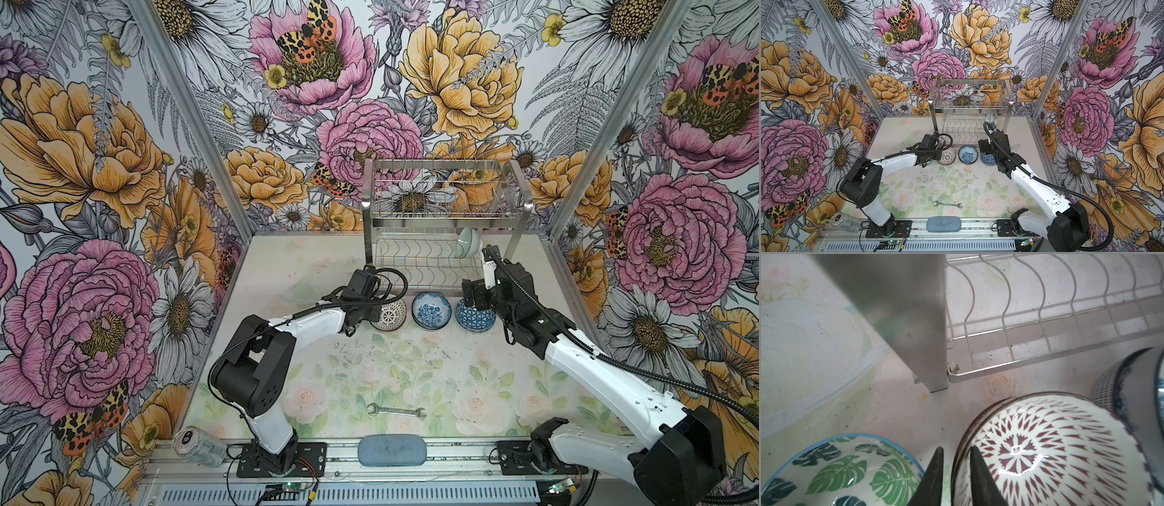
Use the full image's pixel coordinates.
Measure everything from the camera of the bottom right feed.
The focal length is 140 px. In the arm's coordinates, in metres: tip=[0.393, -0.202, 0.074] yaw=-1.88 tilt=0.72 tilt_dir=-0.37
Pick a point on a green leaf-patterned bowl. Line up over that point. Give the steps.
Green leaf-patterned bowl: pixel (837, 472)
Where the gripper would land: (956, 457)
Gap right in the picture ~ -0.101 m
Gap up in the picture ~ -0.020 m
Picture right, in the arm's axes = (cos(yaw), sin(yaw)) = (cos(-1.88), sin(-1.88)) = (-0.304, -0.953)
Picture up, in the arm's axes = (-sin(yaw), cos(yaw)) = (0.953, -0.304)
Move = gap right * picture right + gap up * picture up = -0.101 * (-0.304, -0.953) + (-0.020) * (0.953, -0.304) = (0.012, 0.102) m
Goal = tip + move = (0.393, -0.202) + (0.012, 0.102) = (0.405, -0.100) m
Distance to move = sqrt(0.012**2 + 0.102**2) = 0.103 m
Already lined up (within 0.02 m)? 0.103 >= 0.02, so no
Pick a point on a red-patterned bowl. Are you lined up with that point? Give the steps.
Red-patterned bowl: pixel (1055, 450)
Where the gripper would land: (956, 457)
Gap right in the picture ~ 0.083 m
Gap up in the picture ~ -0.002 m
Picture right, in the arm's axes = (cos(yaw), sin(yaw)) = (cos(-1.88), sin(-1.88)) = (-0.304, -0.953)
Picture up, in the arm's axes = (-sin(yaw), cos(yaw)) = (0.953, -0.304)
Move = gap right * picture right + gap up * picture up = 0.083 * (-0.304, -0.953) + (-0.002) * (0.953, -0.304) = (-0.027, -0.078) m
Goal = tip + move = (0.393, -0.202) + (-0.027, -0.078) = (0.366, -0.280) m
Distance to move = sqrt((-0.027)**2 + (-0.078)**2) = 0.083 m
Lined up (within 0.02 m)? 0.083 >= 0.02, so no
